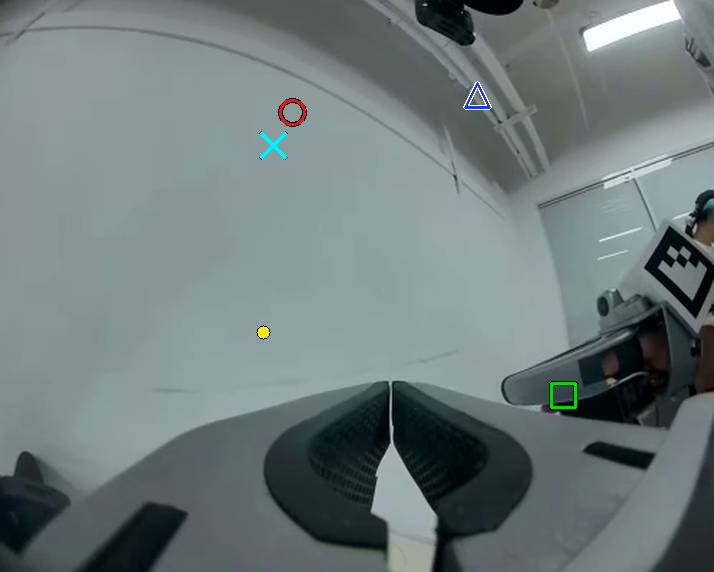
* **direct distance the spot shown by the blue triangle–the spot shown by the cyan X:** 1475 mm.
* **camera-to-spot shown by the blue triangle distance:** 1044 mm.
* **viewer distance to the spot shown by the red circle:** 617 mm.
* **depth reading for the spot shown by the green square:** 101 mm.
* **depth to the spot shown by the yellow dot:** 469 mm.
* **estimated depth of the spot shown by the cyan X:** 562 mm.
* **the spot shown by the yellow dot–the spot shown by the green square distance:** 507 mm.
